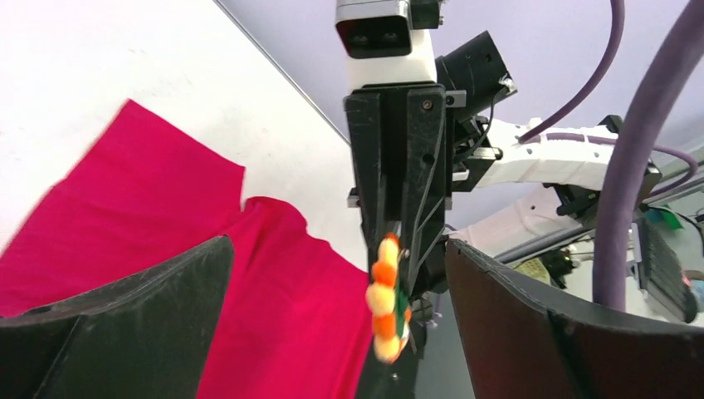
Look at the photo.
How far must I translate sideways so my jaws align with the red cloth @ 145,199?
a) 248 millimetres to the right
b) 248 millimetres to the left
b) 248 millimetres to the left
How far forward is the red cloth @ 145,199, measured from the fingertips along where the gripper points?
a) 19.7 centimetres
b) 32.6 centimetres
a) 19.7 centimetres
